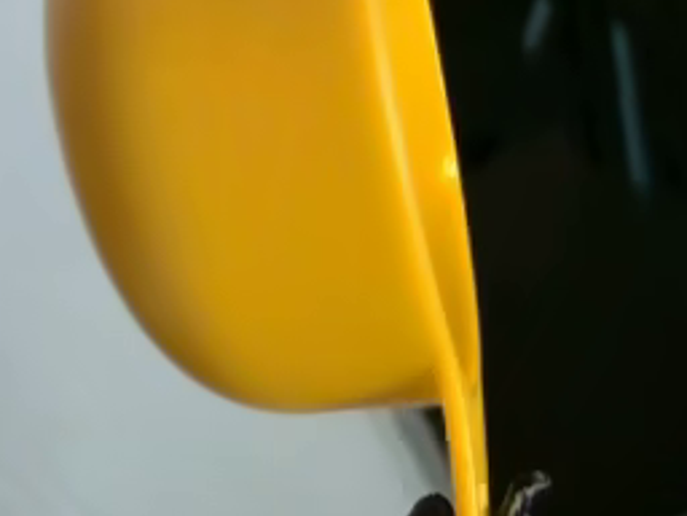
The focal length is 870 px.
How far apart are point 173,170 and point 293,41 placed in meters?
0.013

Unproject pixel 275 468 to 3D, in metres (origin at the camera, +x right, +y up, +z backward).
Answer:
(-0.046, -0.151, -0.645)

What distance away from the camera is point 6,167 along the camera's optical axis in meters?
0.457

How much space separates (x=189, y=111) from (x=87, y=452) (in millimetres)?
562

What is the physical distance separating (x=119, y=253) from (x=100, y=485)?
57.7 centimetres

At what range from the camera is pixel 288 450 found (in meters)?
0.636

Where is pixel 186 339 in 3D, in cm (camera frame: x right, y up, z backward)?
(-1.2, -0.7, -7.5)

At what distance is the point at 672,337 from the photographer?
1325mm

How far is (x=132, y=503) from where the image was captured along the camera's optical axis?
0.630 meters

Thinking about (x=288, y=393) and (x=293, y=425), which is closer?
(x=288, y=393)

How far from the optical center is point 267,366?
0.075m

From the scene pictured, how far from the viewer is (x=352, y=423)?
0.635 metres

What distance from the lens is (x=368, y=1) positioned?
0.063m

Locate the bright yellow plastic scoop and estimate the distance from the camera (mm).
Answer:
[261, 103], 65 mm

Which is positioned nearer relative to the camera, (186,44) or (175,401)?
(186,44)

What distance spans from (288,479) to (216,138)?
24.16 inches

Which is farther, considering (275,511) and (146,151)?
(275,511)

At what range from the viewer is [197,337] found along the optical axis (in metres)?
0.074
